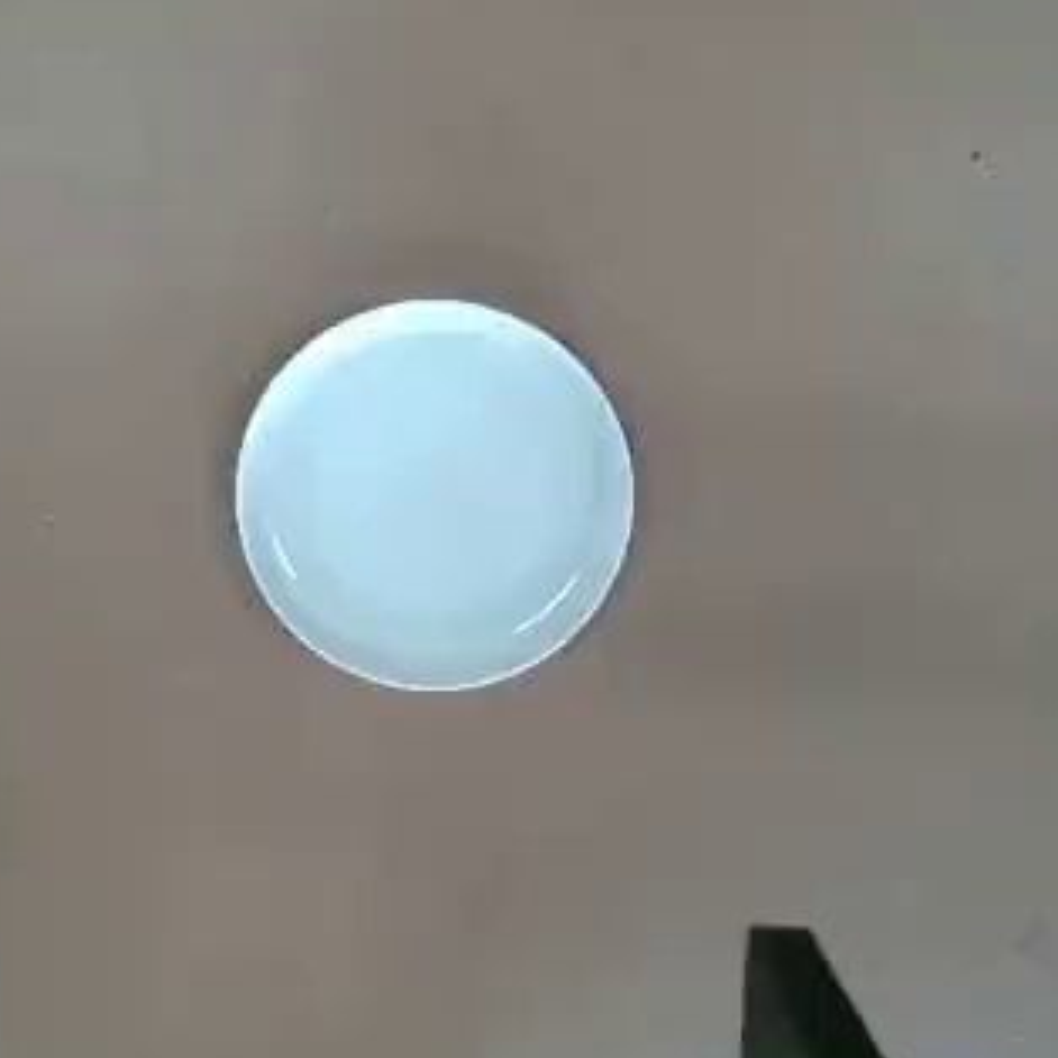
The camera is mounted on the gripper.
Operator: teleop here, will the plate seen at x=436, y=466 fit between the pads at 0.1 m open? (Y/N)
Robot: N
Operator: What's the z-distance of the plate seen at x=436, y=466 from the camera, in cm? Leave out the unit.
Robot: 61.8
